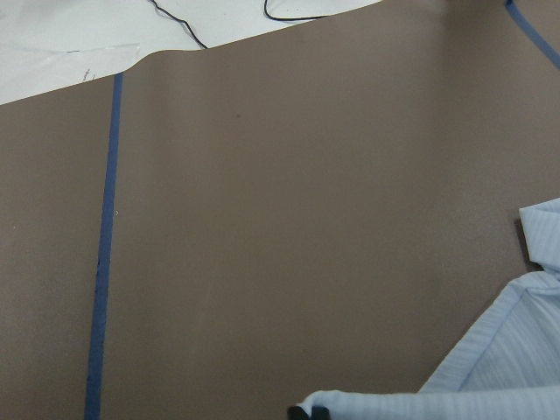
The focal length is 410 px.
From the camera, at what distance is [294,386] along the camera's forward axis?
0.24 metres

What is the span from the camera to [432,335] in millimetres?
241

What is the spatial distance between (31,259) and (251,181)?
0.612 ft

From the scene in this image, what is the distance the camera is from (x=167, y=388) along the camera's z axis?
0.820 ft

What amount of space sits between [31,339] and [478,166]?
0.34m

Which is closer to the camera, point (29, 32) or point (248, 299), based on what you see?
point (248, 299)

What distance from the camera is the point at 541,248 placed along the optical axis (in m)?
0.25

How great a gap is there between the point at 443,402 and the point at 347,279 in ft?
0.30

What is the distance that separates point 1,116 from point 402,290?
44.8 cm

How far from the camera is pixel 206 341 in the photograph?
262 mm

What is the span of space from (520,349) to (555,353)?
17mm

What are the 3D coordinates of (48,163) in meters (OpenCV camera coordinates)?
(-0.219, -0.047, 0.384)

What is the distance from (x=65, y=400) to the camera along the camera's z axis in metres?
0.26

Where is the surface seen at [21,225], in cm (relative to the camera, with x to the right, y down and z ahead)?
(-22.1, 1.1, 34.6)

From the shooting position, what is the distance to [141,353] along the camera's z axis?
0.27 metres

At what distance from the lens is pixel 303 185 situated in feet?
1.04

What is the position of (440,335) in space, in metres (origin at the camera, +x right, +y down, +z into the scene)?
(0.094, 0.073, 0.240)

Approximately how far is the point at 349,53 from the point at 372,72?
37 mm

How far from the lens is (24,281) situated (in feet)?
1.03

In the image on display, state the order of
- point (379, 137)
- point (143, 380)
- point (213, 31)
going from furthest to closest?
1. point (213, 31)
2. point (379, 137)
3. point (143, 380)

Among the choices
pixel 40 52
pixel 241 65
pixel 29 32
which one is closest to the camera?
pixel 241 65

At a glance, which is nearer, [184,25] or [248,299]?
[248,299]

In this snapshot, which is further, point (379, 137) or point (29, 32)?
point (29, 32)
